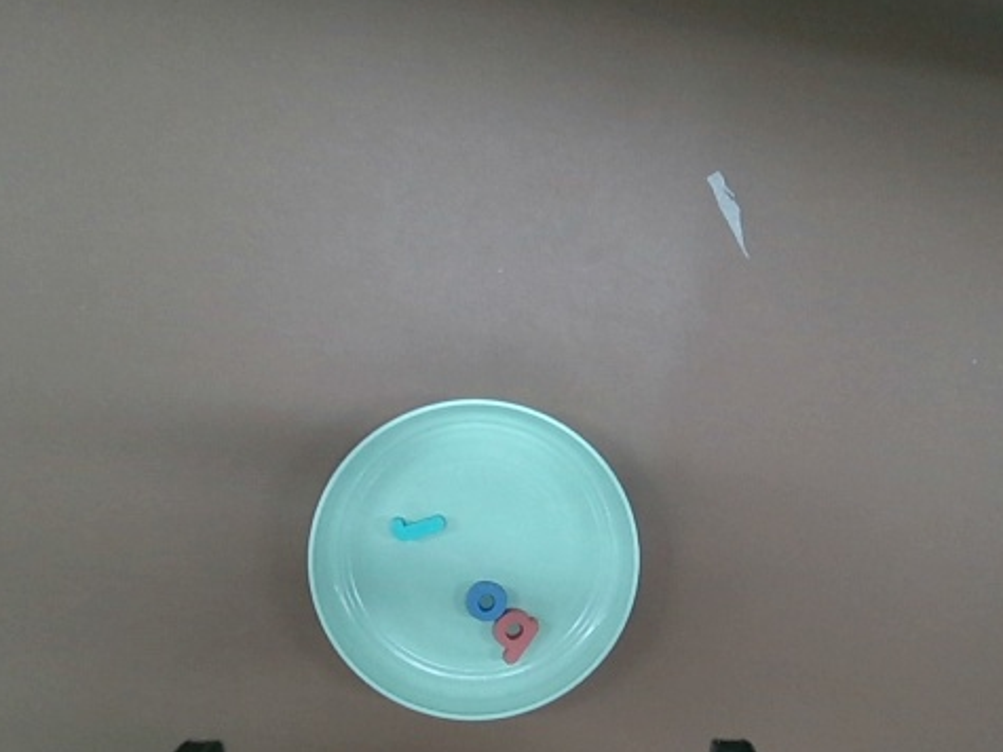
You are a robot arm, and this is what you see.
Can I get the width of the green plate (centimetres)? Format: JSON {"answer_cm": 19.7}
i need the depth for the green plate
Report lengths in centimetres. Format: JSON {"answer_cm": 51.0}
